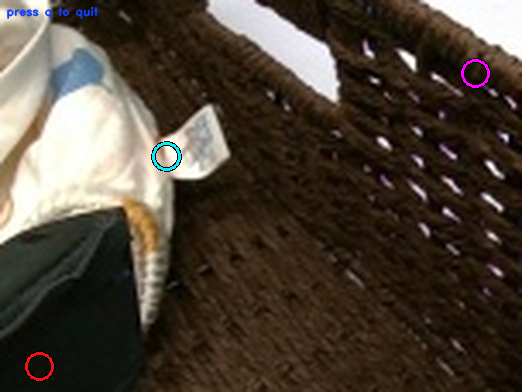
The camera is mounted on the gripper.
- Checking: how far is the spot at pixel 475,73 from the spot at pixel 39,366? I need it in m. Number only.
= 0.099
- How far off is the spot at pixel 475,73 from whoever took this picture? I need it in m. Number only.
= 0.143
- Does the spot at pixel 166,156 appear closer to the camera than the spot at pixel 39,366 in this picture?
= no
